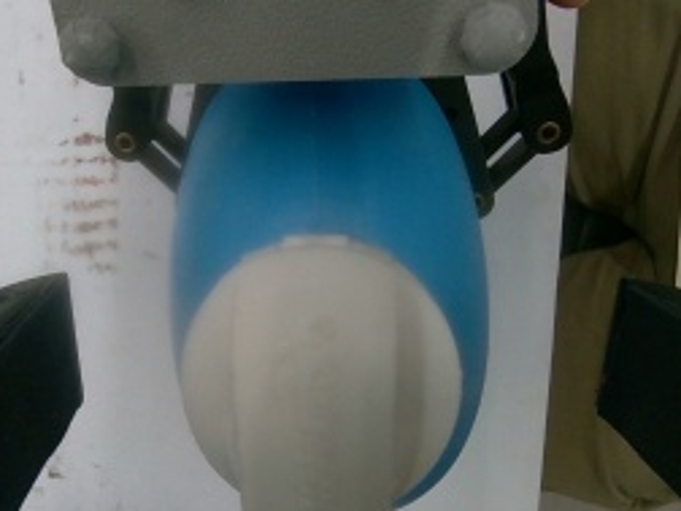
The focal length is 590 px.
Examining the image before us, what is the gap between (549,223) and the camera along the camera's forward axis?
0.983ft

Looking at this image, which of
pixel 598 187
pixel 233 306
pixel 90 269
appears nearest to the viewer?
pixel 233 306

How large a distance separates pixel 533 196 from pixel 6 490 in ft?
0.890

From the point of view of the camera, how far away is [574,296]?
437mm

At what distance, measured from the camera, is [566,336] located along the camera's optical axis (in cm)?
43.0

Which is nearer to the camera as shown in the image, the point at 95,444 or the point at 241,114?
the point at 241,114

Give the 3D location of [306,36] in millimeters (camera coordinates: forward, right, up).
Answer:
(78, -5, 29)

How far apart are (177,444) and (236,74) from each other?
0.265 meters

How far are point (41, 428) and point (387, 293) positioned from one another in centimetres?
5.6

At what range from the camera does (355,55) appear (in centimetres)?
7.9

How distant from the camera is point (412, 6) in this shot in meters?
0.077

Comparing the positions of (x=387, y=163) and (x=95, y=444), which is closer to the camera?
(x=387, y=163)

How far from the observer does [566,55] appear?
0.292 m

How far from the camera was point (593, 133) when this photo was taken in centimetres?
40.2

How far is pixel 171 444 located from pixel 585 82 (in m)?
0.333

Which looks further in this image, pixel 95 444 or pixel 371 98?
pixel 95 444

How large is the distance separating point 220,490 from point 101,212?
0.159m

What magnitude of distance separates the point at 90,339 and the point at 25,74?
0.141 m

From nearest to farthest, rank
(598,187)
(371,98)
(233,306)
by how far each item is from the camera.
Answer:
1. (233,306)
2. (371,98)
3. (598,187)

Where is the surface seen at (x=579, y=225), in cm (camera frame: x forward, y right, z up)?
(47.2, 18.1, 2.3)

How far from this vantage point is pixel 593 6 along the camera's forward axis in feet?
1.236

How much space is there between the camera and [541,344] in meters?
0.304

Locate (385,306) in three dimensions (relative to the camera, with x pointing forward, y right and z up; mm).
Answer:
(66, 5, -6)
